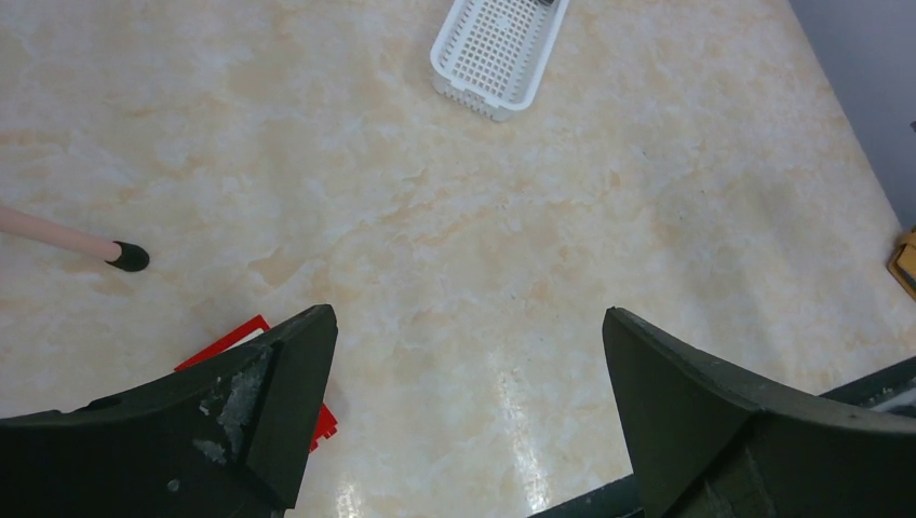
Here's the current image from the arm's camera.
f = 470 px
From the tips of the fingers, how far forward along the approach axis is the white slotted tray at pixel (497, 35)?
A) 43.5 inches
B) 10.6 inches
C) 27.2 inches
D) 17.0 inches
D)
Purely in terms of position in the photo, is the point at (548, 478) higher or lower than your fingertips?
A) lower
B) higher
A)
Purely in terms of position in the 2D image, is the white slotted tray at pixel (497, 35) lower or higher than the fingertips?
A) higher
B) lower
A)
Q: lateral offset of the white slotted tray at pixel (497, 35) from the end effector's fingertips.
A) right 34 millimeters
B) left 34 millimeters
A)
